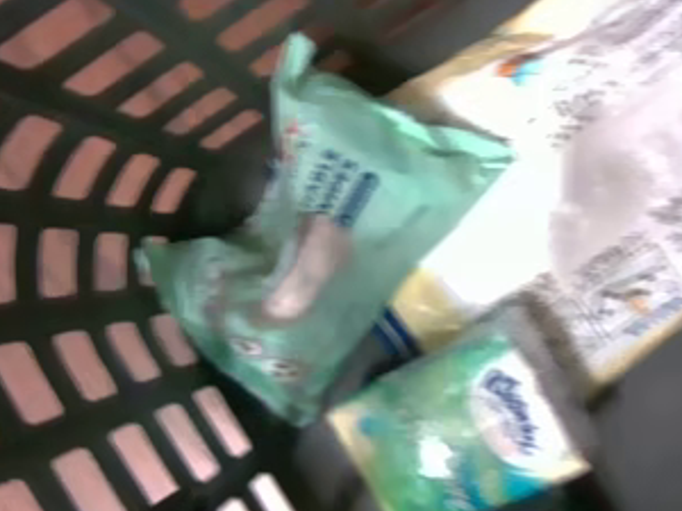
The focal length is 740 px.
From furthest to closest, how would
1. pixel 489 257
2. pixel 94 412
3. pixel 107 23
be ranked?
pixel 489 257 > pixel 94 412 > pixel 107 23

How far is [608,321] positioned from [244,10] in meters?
0.143

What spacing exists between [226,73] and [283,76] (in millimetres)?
17

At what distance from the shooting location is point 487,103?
22.8 cm

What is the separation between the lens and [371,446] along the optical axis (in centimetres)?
24.2

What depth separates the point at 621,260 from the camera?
0.224m

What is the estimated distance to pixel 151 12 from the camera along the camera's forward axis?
182 millimetres

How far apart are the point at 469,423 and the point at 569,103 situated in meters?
0.103

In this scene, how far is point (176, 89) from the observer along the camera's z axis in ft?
0.716

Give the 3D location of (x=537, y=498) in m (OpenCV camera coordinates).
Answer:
(0.065, 0.081, 0.236)

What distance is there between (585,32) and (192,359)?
0.169 metres

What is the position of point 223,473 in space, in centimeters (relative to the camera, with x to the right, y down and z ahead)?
(-3.6, 6.9, 24.3)

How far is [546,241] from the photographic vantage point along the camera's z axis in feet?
0.751

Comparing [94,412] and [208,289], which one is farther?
[208,289]

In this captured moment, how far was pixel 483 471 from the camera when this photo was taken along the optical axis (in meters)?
0.224

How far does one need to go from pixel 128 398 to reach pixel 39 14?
0.110 meters

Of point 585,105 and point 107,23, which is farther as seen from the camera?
point 585,105

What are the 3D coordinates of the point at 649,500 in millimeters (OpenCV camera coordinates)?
(110, 89, 248)

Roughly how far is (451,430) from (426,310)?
0.046m

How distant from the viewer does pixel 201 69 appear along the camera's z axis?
21.6 cm

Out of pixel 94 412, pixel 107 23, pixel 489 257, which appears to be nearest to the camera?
pixel 107 23

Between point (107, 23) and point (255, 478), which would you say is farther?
point (255, 478)

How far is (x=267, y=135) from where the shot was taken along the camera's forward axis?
0.887 feet
